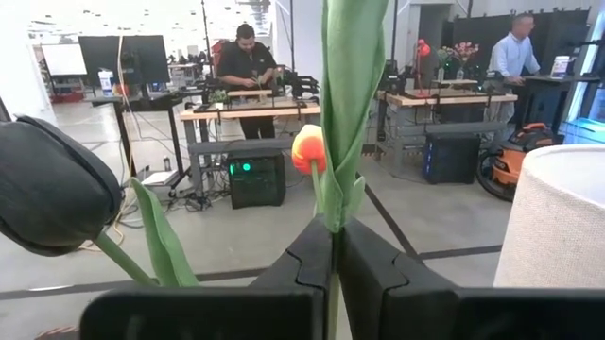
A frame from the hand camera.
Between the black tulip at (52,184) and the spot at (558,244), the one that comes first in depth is the black tulip at (52,184).
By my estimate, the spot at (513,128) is 3.3 m from the camera.
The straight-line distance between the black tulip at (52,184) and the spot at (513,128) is 4.1 m.
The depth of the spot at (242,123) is 2.9 m.
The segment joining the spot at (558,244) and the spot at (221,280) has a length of 2.0 m.
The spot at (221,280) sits 1.9 m from the camera.
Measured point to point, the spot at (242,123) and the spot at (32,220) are 2.9 m apart.
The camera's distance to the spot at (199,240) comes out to 2.3 m.
